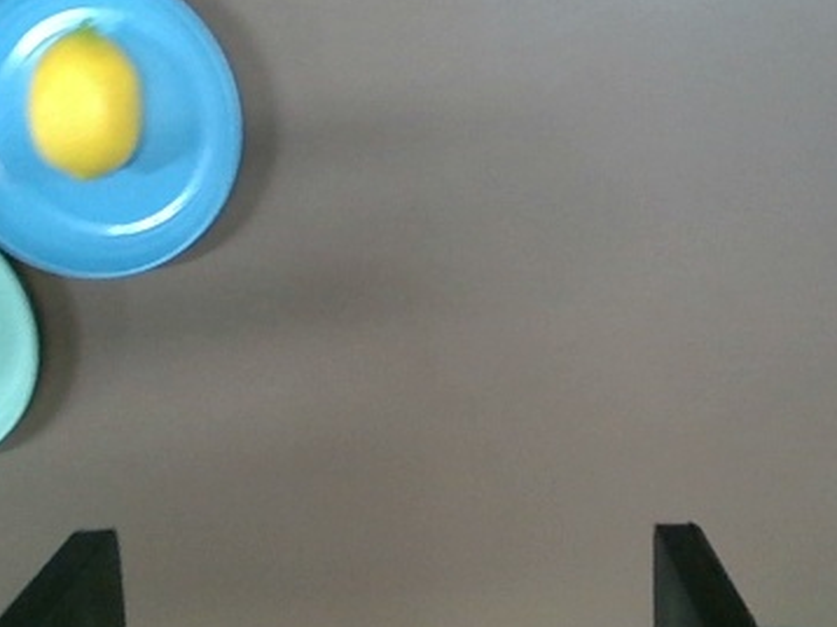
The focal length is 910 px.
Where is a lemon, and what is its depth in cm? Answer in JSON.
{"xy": [82, 87], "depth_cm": 50.8}
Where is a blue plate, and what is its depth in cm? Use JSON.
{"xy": [120, 223], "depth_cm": 58.4}
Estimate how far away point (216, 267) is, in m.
0.597
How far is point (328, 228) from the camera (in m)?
0.584
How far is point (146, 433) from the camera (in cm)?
63.0
